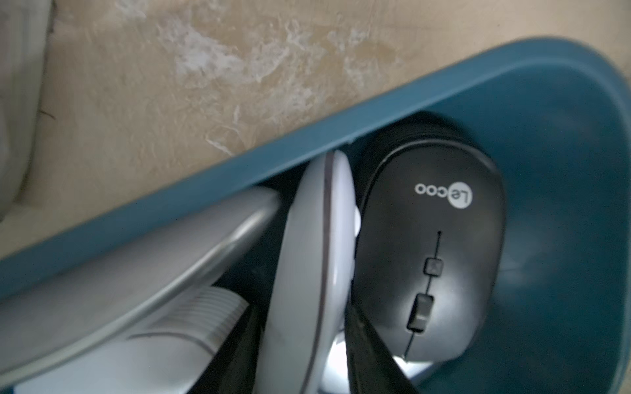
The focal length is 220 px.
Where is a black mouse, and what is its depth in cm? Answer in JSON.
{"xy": [430, 238], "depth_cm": 8.8}
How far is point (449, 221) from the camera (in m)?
0.09
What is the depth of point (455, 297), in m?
0.09
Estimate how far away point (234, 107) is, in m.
0.09
